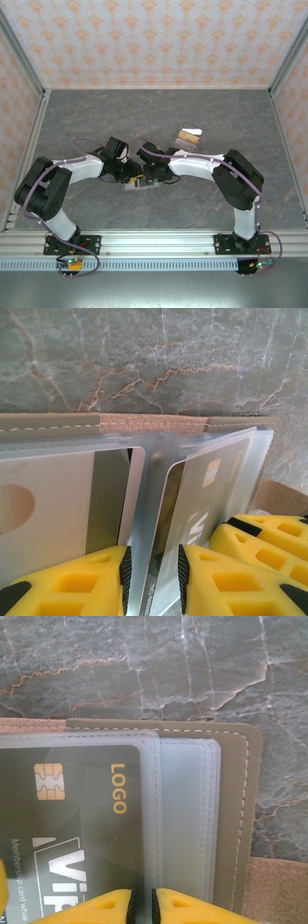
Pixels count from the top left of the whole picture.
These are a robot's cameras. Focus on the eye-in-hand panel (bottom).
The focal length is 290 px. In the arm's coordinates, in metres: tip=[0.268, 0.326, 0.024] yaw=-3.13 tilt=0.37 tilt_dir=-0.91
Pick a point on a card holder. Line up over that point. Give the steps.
Card holder: pixel (246, 802)
Spot straight below the gripper: (144, 901)
Offset right in the image: about 0.029 m
Offset up in the image: about 0.033 m
Image right, in the arm's axes = (cos(yaw), sin(yaw)) = (cos(-3.13), sin(-3.13)) = (-1.000, -0.012)
Image up, in the arm's axes = (-sin(yaw), cos(yaw)) = (0.012, -1.000)
Move = offset right * image right + offset up * image up = 0.029 * (-1.000, -0.012) + 0.033 * (0.012, -1.000) = (-0.029, -0.033) m
Target = tip + move = (0.268, 0.326) + (-0.029, -0.033) = (0.239, 0.293) m
Distance to move = sqrt((-0.029)^2 + (-0.033)^2) = 0.044 m
Lined up before moving (within 0.02 m)? 0.044 >= 0.02, so no
